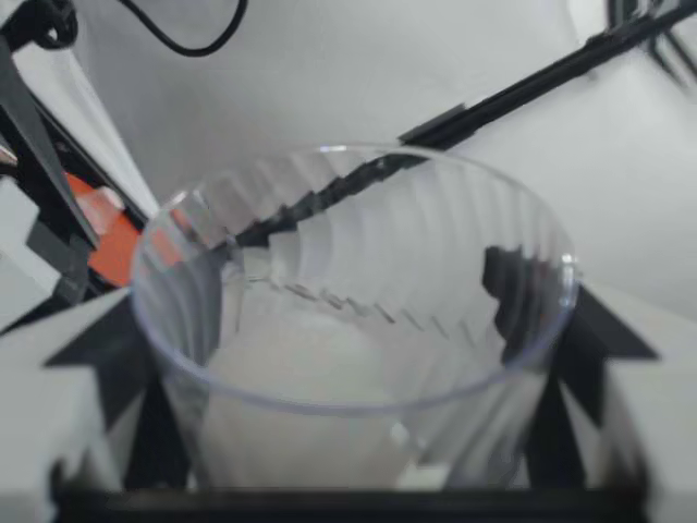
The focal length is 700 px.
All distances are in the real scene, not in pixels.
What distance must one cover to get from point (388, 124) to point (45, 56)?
0.397 m

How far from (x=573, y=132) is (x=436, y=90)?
6.17 inches

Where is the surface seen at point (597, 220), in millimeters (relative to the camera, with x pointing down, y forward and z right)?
(-57, 778, 283)

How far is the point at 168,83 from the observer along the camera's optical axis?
849 mm

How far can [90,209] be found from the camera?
688 millimetres

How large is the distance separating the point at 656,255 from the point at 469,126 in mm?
256

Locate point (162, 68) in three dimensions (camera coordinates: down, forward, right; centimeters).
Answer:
(-24.8, 84.4, -22.2)

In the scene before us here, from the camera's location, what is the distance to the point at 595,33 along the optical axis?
731 millimetres

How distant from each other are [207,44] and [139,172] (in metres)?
0.185

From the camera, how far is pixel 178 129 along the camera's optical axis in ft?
2.834

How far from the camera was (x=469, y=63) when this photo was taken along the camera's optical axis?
76.4cm

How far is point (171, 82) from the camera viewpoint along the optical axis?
847 millimetres

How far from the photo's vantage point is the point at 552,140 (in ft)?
2.492

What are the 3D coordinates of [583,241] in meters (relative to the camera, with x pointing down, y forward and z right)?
(-0.034, 0.787, 0.269)

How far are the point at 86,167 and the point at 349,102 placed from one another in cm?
30.0

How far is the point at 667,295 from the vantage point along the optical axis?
2.596 ft

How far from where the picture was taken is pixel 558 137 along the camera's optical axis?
75.8 cm

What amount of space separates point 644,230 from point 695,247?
5.9cm
